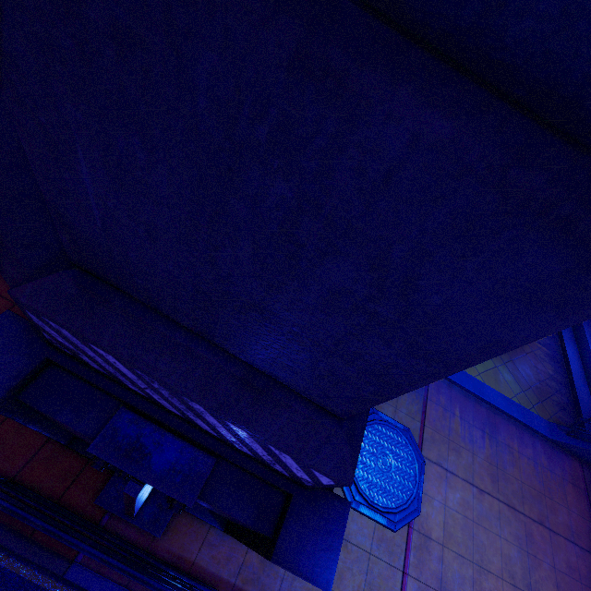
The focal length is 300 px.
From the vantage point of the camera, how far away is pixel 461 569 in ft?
18.6

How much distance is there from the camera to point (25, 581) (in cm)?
390

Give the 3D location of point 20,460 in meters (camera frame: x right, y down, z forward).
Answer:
(-4.03, 2.42, 4.34)

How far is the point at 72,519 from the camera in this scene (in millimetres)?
4145

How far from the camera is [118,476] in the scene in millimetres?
4516

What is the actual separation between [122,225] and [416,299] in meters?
1.38

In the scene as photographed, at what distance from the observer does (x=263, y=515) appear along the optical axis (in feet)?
9.53

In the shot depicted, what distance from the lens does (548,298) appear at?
870 millimetres

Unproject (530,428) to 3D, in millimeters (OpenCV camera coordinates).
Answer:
(6474, 3676, 8141)

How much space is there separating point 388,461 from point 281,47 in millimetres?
7081

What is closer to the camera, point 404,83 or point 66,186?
point 404,83

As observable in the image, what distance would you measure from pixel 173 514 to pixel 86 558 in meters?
1.13

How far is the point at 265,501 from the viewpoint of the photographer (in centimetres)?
297

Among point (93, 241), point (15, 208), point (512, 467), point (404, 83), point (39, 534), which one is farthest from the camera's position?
point (512, 467)

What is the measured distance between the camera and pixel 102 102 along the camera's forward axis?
98 centimetres

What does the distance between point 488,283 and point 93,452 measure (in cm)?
333

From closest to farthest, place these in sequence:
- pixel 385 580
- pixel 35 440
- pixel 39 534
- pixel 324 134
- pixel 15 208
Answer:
pixel 324 134
pixel 15 208
pixel 39 534
pixel 35 440
pixel 385 580

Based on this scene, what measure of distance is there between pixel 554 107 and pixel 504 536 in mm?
8883

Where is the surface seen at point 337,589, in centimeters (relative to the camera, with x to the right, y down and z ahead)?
(69, 482, 484)

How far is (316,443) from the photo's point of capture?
2.19m

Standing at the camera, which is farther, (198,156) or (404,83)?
(198,156)

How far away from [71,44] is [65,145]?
435mm

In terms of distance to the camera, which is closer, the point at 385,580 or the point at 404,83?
the point at 404,83
